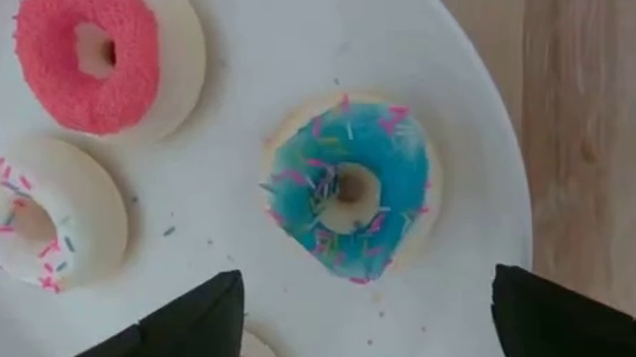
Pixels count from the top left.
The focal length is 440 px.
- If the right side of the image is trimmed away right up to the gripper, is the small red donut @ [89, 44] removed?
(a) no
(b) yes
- a
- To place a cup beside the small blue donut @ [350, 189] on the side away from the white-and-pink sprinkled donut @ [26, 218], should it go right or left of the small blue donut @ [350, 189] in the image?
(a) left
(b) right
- b
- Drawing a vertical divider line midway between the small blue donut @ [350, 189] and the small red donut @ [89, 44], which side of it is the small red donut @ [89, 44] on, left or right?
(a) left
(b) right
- a
